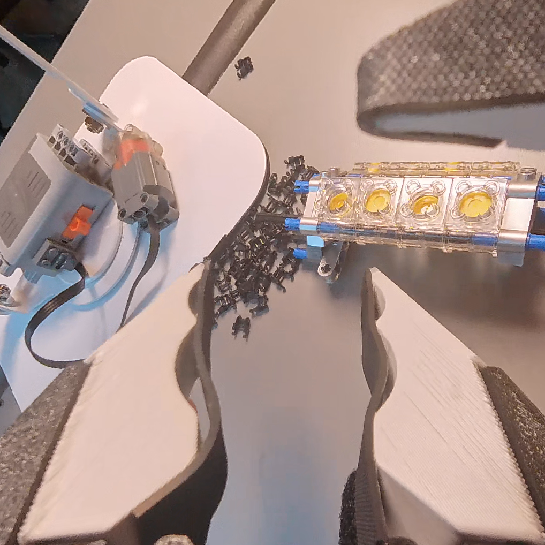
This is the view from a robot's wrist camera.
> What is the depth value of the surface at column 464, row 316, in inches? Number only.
6.5
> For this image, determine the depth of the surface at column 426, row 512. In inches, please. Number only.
2.4
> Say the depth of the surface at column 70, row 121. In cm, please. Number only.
34.5
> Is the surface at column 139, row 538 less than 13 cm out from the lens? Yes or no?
Yes
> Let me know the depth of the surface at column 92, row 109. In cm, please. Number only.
27.7
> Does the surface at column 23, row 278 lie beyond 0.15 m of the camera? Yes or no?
Yes
